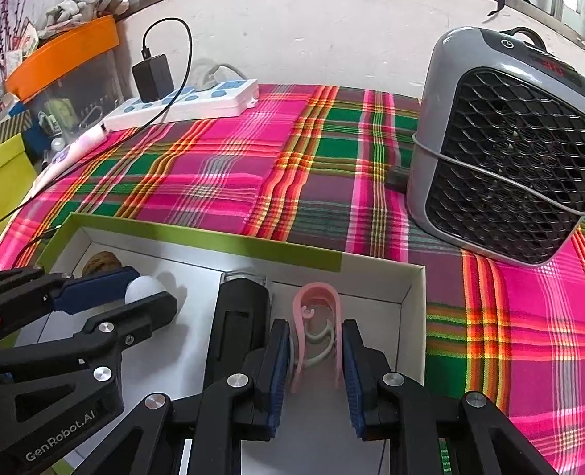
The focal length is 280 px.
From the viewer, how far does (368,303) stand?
0.134m

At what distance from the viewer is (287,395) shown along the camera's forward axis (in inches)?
4.28

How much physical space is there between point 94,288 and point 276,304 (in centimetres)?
10.2

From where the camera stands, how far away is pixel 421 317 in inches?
3.75

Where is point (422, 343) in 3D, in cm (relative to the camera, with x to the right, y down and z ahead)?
(4.7, 3.8, 8.6)

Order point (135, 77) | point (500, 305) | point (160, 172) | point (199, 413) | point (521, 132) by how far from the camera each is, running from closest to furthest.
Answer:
1. point (199, 413)
2. point (521, 132)
3. point (500, 305)
4. point (160, 172)
5. point (135, 77)

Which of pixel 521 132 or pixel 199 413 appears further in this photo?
pixel 521 132

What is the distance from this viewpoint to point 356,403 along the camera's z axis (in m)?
0.068

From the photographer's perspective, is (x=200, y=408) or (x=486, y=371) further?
(x=486, y=371)

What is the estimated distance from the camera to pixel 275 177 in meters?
0.210

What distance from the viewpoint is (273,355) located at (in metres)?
0.088

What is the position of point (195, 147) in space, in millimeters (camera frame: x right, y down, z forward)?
(-99, -93, 258)

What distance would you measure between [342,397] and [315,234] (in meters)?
0.097

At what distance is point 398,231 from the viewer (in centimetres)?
16.4

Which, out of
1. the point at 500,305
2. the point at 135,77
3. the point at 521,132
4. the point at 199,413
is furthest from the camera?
the point at 135,77

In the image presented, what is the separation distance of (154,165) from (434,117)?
245 mm

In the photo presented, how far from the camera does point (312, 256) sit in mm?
122

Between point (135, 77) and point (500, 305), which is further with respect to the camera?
point (135, 77)

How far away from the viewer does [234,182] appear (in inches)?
8.26

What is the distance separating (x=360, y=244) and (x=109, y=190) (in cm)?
24.1

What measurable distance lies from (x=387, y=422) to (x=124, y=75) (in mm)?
682

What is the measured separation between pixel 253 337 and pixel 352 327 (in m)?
0.042

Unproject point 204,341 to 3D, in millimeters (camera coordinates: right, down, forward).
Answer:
(-46, 52, 128)
